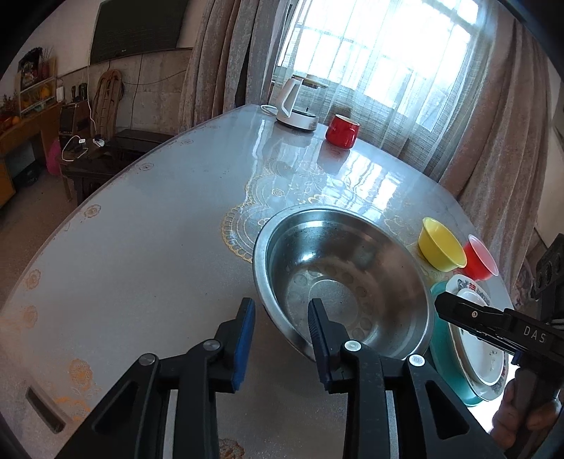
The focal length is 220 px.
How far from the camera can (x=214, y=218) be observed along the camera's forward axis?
0.245m

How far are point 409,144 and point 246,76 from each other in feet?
2.981

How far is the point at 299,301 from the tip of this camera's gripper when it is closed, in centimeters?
7.3

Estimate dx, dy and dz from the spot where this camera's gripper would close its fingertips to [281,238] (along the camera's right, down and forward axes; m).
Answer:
(0.001, -0.042, 0.060)

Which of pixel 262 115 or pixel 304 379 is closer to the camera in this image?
pixel 304 379

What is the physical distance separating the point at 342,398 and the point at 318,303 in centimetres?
10.6

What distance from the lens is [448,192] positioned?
0.726 meters

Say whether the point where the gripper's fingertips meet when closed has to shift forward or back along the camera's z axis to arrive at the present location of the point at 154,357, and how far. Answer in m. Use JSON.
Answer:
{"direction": "back", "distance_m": 0.066}

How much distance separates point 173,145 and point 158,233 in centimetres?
24.2

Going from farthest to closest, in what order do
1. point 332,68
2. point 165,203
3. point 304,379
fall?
point 332,68
point 165,203
point 304,379

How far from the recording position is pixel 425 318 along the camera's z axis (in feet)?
0.508

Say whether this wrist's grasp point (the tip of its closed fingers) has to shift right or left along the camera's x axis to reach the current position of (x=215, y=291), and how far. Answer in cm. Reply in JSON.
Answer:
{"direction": "left", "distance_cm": 5.8}

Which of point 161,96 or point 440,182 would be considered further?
point 161,96

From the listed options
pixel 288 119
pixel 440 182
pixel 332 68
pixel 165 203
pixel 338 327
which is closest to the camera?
pixel 338 327

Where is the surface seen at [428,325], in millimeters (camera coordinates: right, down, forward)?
(130, 69, 148)

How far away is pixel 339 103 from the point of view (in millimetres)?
907

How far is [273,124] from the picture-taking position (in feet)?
1.877

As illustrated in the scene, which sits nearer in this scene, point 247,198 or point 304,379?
point 304,379

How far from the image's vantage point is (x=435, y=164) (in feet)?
2.989

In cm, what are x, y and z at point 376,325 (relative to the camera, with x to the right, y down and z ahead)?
(9.8, 8.1, 19.5)

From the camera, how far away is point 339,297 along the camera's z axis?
8.38 inches

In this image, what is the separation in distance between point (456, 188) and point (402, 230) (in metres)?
0.894

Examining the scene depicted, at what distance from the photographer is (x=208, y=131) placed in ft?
1.410

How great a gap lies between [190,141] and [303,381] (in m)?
0.441

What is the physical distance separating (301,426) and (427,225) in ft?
1.234

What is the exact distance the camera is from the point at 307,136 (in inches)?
22.14

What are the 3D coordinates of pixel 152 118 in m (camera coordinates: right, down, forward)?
(-0.879, -0.880, 1.104)
